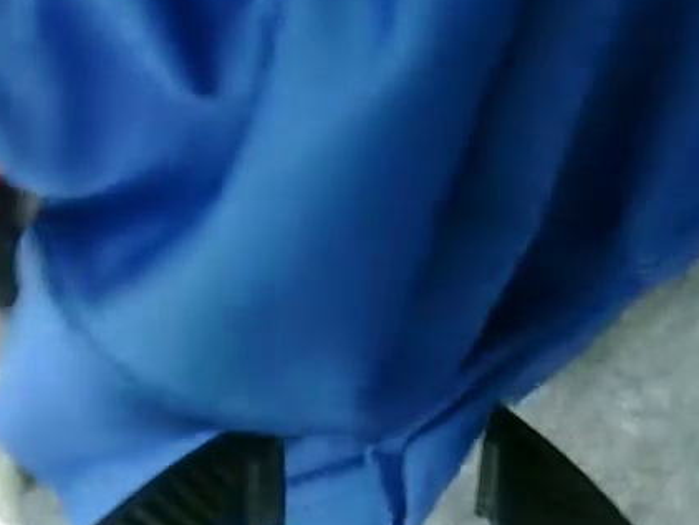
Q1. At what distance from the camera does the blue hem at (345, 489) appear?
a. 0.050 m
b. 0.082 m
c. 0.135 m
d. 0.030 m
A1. c.

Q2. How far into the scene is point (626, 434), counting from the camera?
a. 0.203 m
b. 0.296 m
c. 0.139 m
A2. c.

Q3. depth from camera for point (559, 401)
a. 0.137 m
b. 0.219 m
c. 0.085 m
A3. a.

